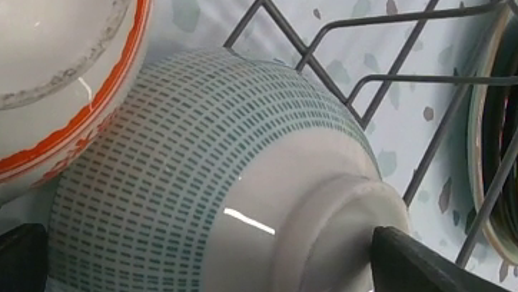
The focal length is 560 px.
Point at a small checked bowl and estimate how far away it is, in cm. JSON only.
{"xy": [179, 228], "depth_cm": 12.2}
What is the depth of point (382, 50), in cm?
26.7
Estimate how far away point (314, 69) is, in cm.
21.7
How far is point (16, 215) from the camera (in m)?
0.17
